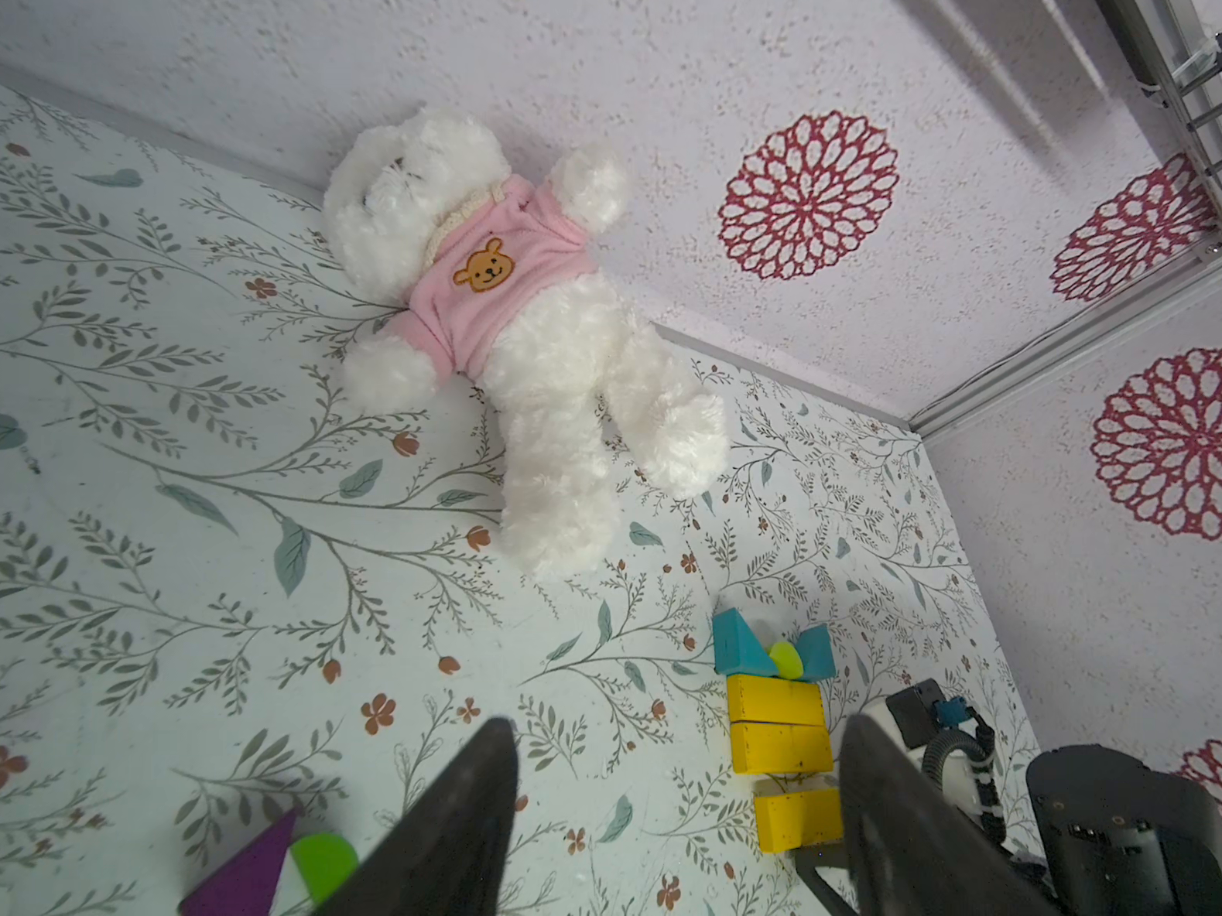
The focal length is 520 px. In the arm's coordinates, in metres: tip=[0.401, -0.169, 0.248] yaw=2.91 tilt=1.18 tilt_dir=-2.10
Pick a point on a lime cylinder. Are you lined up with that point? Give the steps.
Lime cylinder: pixel (785, 660)
Spot straight below the gripper: (406, 803)
Error right in the image ≈ 0.246 m
Error up in the image ≈ 0.094 m
Image right, in the arm's axes = (cos(yaw), sin(yaw)) = (cos(2.91), sin(2.91)) = (-0.973, 0.230)
Image up, in the arm's axes = (-sin(yaw), cos(yaw)) = (-0.230, -0.973)
Move = error right × image right + error up × image up = 0.246 × (-0.973, 0.230) + 0.094 × (-0.230, -0.973) = (-0.261, -0.035) m
Target = tip + move = (0.401, -0.169) + (-0.261, -0.035) = (0.140, -0.204) m
Distance to move = √((-0.261)² + (-0.035)²) = 0.263 m
Lined up (within 0.02 m)? 0.263 ≥ 0.02, so no
